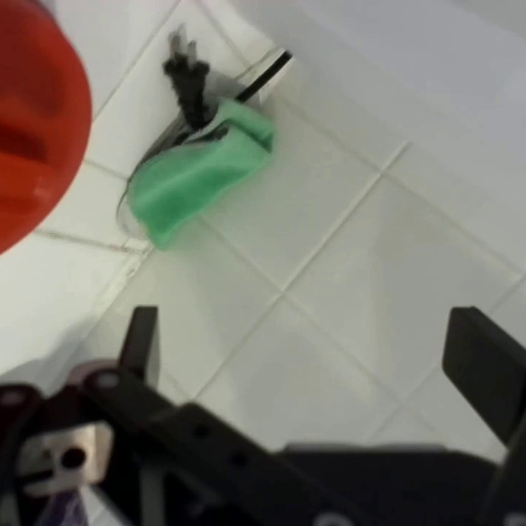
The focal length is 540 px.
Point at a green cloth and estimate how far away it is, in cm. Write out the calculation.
Pixel: (179, 181)
Endpoints: (138, 219), (261, 115)
Apparent size = √((261 − 138)² + (219 − 115)²) = 161 px
True size ≈ 11.5 cm
Distance from the camera = focal length × true size / apparent size = 540 × 11.5 / 161 = 38.6 cm
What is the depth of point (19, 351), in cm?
41.4
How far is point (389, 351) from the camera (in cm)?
35.9
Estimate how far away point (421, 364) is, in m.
0.350
